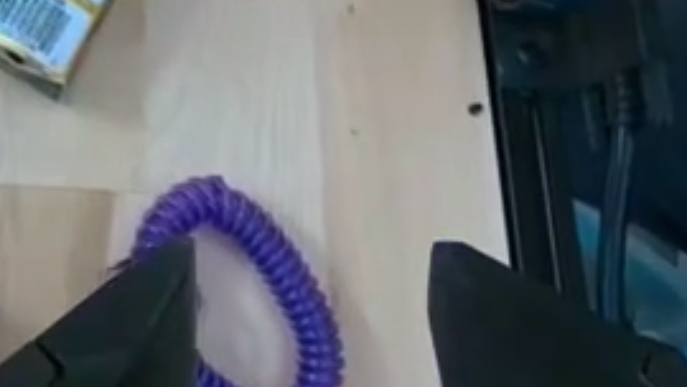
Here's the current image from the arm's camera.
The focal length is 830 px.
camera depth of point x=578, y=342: 7.9 centimetres
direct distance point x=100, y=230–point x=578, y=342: 12.4 centimetres
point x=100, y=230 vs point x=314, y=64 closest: point x=100, y=230
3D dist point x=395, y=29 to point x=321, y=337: 8.7 centimetres
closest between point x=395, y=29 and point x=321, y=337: point x=321, y=337
